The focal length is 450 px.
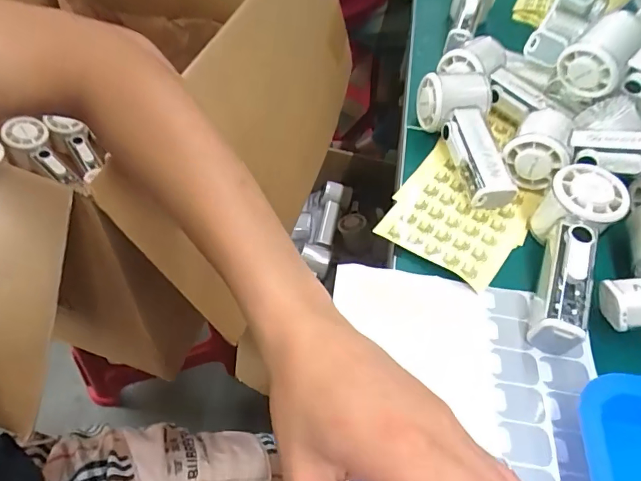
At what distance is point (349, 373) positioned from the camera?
0.194 m

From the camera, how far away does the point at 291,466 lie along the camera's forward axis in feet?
0.612

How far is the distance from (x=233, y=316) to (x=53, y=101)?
21.5 cm

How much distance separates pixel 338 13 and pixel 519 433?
0.507 meters

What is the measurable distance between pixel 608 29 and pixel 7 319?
1.846 feet

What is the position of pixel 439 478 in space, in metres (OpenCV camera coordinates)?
(0.041, 0.083, 0.155)

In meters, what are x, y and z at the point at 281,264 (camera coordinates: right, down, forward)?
(-0.021, 0.013, 0.242)

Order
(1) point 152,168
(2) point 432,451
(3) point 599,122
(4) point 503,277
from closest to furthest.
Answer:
(2) point 432,451
(1) point 152,168
(4) point 503,277
(3) point 599,122

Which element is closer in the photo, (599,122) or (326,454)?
(326,454)

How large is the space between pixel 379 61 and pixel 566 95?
0.663m

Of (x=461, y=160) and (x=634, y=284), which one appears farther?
(x=461, y=160)

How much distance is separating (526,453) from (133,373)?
0.808 meters

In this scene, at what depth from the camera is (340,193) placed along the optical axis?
3.087 feet

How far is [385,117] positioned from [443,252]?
100.5cm

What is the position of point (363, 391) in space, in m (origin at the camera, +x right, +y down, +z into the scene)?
(0.018, 0.063, 0.186)

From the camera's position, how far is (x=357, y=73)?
4.262 ft

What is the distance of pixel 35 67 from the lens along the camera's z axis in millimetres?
252

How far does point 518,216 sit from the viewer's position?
0.413 m

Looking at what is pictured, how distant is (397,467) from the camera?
16.0 centimetres

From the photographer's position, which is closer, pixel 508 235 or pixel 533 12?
pixel 508 235

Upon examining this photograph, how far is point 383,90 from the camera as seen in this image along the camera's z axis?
1.214 meters

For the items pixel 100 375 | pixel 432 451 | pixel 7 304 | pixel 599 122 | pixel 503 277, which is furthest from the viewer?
pixel 100 375

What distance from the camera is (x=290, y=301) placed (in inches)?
8.82
